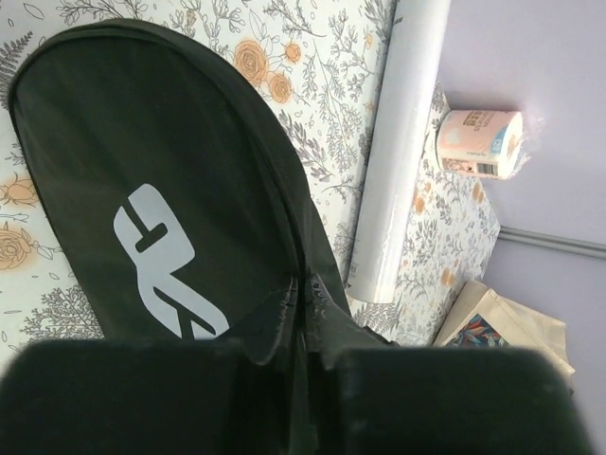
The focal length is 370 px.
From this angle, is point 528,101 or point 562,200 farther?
point 562,200

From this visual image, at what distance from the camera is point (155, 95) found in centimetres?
15.8

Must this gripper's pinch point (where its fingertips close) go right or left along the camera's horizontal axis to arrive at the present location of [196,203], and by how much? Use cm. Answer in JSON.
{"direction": "left", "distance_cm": 4.8}

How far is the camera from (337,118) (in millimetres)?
438

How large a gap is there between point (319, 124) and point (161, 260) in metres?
0.27

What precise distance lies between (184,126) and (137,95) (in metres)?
0.03

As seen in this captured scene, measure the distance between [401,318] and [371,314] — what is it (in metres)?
0.11

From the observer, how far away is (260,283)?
164 mm

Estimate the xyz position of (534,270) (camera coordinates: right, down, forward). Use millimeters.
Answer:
(605, 104, 961)

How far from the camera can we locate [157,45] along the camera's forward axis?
0.15 m

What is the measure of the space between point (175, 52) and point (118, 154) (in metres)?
0.07

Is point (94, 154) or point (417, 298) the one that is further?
point (417, 298)

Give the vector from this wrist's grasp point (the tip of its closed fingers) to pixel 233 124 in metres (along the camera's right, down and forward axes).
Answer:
(-0.026, -0.061, -0.005)

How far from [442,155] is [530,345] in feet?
1.53

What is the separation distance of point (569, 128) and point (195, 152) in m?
0.64

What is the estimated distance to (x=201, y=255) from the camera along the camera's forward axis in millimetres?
181

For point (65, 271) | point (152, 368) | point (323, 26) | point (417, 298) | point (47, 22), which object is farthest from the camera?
point (417, 298)

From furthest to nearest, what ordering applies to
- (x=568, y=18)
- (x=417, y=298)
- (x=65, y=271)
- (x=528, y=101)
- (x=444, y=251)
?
(x=444, y=251)
(x=417, y=298)
(x=528, y=101)
(x=568, y=18)
(x=65, y=271)

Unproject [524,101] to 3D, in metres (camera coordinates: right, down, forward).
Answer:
(0.343, -0.201, 0.570)

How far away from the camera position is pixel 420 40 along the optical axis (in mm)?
437

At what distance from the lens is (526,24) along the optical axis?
45.3 centimetres

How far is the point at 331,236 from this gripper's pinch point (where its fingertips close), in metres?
0.33

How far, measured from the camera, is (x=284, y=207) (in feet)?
0.47

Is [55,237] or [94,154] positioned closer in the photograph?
[94,154]

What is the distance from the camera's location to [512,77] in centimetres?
53.7

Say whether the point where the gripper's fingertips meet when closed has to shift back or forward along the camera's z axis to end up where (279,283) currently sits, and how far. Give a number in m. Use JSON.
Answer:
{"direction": "back", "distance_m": 0.024}

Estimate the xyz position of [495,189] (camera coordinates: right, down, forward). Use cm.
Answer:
(44.2, -9.7, 84.8)
